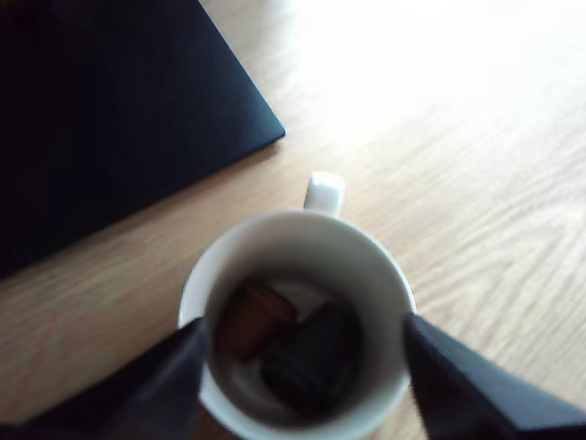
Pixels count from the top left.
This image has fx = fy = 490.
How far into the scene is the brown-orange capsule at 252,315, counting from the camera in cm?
21.7
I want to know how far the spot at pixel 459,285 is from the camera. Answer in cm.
25.8
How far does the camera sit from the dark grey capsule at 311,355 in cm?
20.7
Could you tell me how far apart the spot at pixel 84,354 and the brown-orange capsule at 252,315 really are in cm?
8.7
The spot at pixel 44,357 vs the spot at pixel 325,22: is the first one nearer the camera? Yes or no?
Yes
